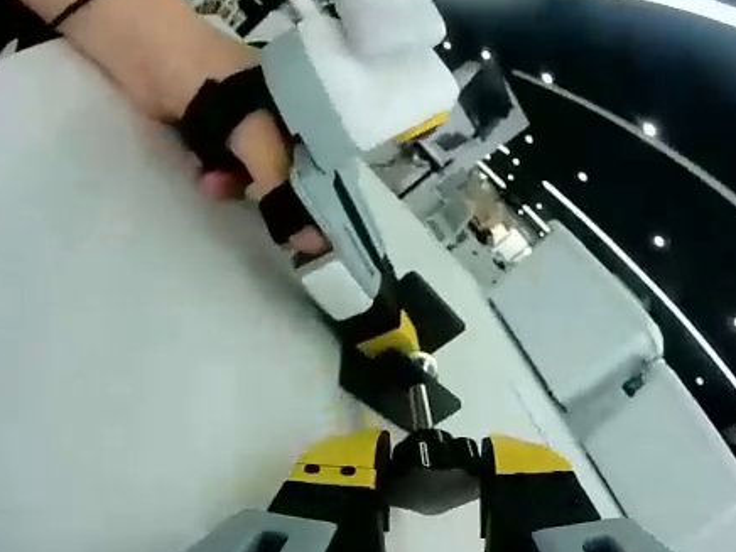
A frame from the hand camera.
The camera's distance to the surface at (x=584, y=43) comes out to 2.3 m.
The actual distance between the surface at (x=584, y=43) and the surface at (x=434, y=220) is close to 2.3 m.
The camera's distance to the surface at (x=539, y=27) comes out to 2.7 m.
The direct distance between the surface at (x=539, y=27) and the surface at (x=169, y=162) works out to 4.0 m.
Looking through the camera, the surface at (x=615, y=48) is about 2.0 m away.
The distance from the surface at (x=625, y=151) to the surface at (x=328, y=206) is 4.3 m.
The image puts the surface at (x=625, y=151) at a depth of 3.0 m.
